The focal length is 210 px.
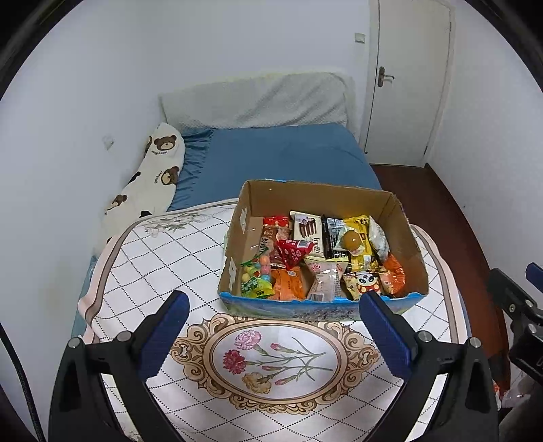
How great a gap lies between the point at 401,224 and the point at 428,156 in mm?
1986

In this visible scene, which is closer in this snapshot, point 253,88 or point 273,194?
point 273,194

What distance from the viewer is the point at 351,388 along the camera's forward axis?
0.262 m

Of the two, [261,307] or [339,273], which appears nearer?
[261,307]

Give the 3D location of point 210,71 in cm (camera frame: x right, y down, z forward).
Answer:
(-42.8, -109.6, 113.7)

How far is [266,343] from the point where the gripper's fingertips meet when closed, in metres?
0.241

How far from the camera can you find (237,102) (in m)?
1.300

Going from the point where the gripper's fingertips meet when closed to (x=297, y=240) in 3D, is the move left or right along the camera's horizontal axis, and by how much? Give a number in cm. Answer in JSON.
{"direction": "right", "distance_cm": 4.6}

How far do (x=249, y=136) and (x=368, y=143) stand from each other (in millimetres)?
1057

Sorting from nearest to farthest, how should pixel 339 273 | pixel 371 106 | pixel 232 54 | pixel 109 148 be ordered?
pixel 339 273 → pixel 109 148 → pixel 232 54 → pixel 371 106

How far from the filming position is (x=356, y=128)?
1492 millimetres

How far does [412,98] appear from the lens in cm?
119.7

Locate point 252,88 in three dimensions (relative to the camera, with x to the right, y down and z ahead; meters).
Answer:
(-0.134, -0.963, 1.229)

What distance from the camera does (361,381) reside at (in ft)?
0.879

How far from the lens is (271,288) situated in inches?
12.33

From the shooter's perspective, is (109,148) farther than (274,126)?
No

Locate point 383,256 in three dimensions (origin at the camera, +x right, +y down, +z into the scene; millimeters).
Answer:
(210, 54, 355)

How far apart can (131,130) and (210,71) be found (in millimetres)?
680

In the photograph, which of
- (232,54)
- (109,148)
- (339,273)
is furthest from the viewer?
(232,54)

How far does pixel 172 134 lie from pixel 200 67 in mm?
539

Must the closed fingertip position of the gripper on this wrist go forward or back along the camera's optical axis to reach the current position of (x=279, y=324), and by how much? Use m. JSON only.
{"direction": "forward", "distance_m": 0.200}

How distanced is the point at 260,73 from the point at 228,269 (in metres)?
1.434

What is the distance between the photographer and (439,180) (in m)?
1.570

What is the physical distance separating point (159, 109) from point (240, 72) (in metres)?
0.662

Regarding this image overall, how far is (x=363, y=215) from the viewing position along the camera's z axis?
0.442 m

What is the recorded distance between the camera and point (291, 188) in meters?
0.411

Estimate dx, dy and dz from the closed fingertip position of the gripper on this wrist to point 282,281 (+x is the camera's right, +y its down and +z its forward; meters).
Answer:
(0.017, 0.051, 0.201)
